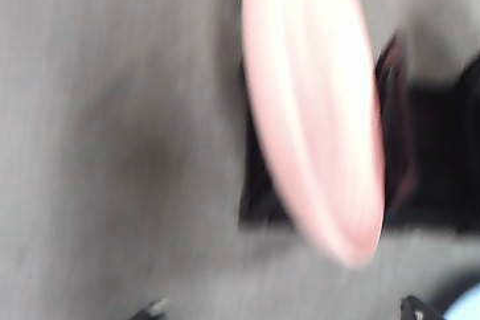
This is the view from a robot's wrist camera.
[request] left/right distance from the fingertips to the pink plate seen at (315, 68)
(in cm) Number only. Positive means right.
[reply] +1.6
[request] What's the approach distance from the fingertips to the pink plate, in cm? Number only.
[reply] 22.9
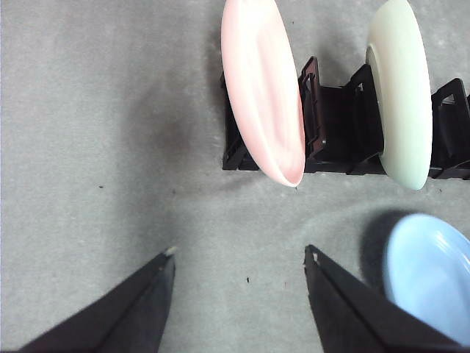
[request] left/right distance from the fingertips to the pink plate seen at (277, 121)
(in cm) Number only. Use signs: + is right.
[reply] +3.8
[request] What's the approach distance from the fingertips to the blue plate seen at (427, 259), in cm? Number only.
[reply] 25.0
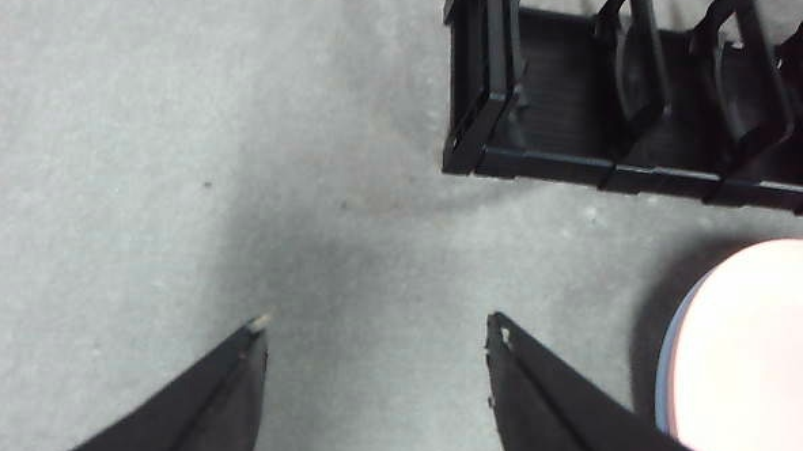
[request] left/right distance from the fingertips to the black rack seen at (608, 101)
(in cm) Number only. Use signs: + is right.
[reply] +14.0
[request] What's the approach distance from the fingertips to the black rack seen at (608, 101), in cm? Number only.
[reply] 27.1
